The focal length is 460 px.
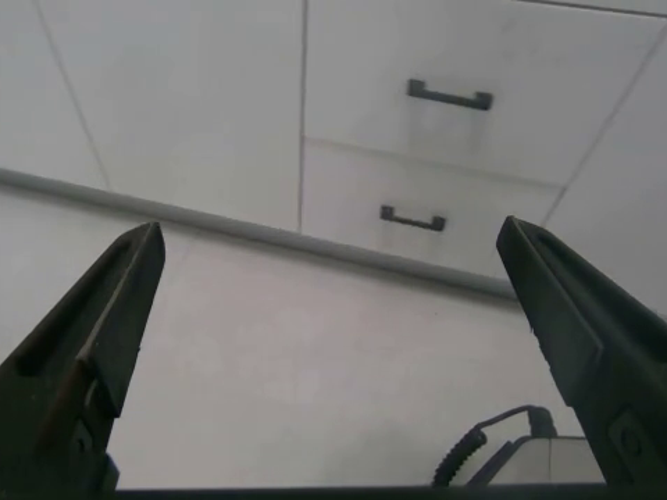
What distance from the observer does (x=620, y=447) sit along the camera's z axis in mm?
88

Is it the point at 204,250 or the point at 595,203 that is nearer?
the point at 595,203

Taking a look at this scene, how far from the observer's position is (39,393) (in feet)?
0.242

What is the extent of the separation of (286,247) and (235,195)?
175 mm

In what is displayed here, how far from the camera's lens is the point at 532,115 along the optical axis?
1.896 ft

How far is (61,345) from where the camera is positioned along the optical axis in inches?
3.34

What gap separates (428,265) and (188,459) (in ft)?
1.718

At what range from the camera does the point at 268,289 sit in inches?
33.31

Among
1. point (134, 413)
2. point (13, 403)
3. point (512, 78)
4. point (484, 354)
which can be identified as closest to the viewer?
point (13, 403)

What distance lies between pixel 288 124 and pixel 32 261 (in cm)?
59.5

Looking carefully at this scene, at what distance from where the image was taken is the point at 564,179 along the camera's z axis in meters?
0.636

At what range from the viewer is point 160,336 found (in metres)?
0.763

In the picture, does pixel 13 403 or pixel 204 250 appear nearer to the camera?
pixel 13 403

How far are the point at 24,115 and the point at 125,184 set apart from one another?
202mm

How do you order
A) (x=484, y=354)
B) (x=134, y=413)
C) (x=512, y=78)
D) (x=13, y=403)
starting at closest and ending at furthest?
(x=13, y=403) < (x=512, y=78) < (x=134, y=413) < (x=484, y=354)

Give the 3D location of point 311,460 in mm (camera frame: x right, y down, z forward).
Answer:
(-33, 314, 665)

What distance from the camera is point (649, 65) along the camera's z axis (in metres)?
0.514

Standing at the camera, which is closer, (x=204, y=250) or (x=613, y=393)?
(x=613, y=393)

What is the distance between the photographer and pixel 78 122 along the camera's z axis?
2.421 ft

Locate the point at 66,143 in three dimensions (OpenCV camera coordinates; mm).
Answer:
(-484, -193, 779)

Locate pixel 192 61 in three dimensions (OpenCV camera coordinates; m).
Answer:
(-0.197, -0.262, 0.616)

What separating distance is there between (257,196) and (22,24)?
42.9cm

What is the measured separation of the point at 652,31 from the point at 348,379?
0.599 metres
